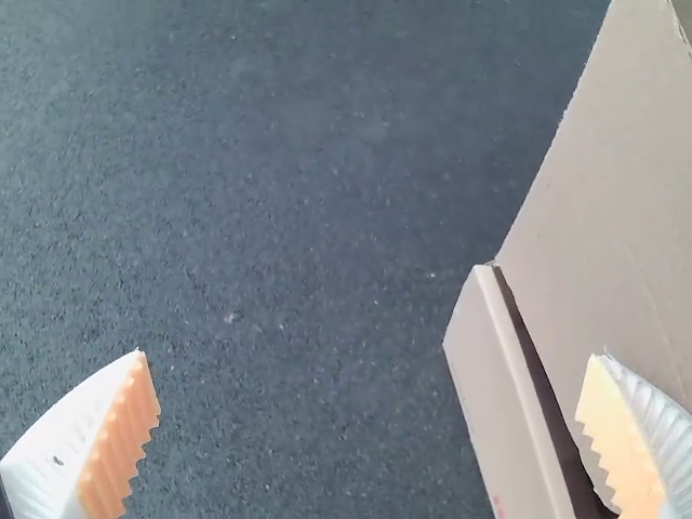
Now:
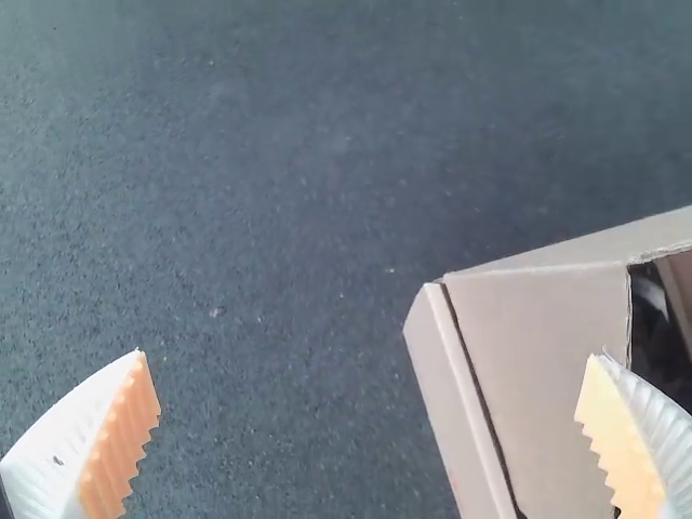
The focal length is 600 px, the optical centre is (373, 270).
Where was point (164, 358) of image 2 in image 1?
[172, 367]
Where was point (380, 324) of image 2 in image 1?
[418, 336]
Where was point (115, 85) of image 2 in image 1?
[124, 59]
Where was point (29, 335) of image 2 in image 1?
[21, 335]
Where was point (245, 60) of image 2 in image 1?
[271, 34]
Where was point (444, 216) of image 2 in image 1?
[491, 216]
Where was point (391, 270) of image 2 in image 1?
[432, 275]
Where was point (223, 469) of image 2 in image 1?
[236, 493]
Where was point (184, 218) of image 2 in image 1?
[198, 208]
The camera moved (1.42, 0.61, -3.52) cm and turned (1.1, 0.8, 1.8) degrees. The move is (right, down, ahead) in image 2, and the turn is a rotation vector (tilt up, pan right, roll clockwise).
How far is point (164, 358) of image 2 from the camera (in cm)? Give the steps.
Match in image 1: (172, 367)
Lens distortion: too large to triangulate
Estimated depth ~ 28.7 cm
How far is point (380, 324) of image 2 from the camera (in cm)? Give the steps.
Match in image 1: (418, 336)
Lens distortion: small
Corrected for the turn = (418, 336) rotated by (-1.1, -0.8, -1.8) degrees = (412, 346)
Parallax in x = 412 - 380 = 32 px
Pixels from centre = 412 - 373 = 39 px
Depth = (focal length * move right - pixels from centre * move ahead) / parallax = (600 * 1.42 - 39 * (-3.52)) / 32 = (852 - (-137.28)) / 32 = 989.28 / 32 = 30.9 cm
